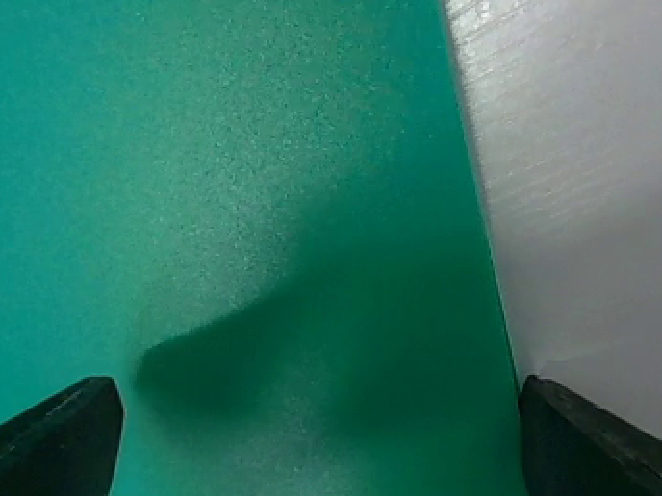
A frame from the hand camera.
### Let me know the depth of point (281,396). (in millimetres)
155

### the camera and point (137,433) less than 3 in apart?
No.

